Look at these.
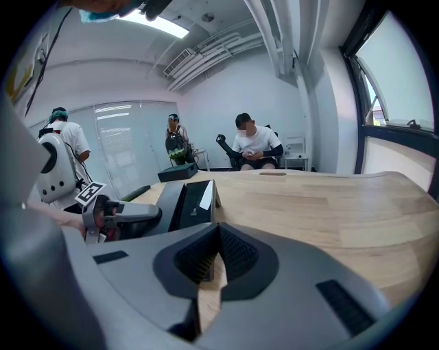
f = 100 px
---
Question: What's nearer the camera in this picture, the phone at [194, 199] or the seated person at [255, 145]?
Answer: the phone

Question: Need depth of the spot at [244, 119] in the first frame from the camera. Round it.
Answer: about 1.00 meters

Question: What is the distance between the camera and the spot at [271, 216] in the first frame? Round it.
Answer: about 0.22 meters

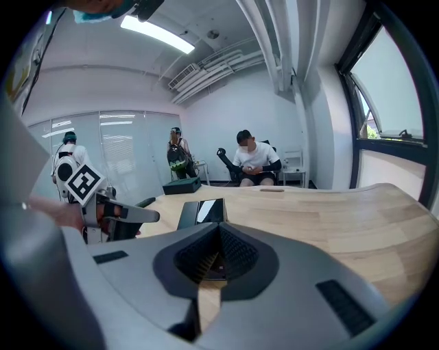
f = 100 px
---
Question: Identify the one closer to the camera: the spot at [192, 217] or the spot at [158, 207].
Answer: the spot at [192, 217]

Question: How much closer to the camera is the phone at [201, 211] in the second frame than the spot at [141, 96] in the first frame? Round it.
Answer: 1.65 meters

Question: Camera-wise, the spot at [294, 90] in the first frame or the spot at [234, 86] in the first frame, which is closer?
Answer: the spot at [294, 90] in the first frame

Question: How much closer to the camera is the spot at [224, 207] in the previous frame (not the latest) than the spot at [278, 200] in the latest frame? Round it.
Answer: 0.09 meters

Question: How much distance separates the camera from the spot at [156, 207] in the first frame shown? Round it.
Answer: about 0.17 meters

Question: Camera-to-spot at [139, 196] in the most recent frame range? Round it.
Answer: about 2.11 meters

